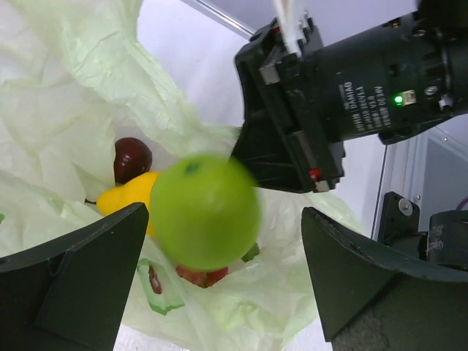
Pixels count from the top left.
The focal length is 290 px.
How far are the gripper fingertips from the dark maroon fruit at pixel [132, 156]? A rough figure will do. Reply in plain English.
I'd put it at 20 cm.
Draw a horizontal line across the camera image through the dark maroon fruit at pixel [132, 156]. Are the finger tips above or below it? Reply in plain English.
The finger tips appear below the dark maroon fruit at pixel [132, 156] in the camera image.
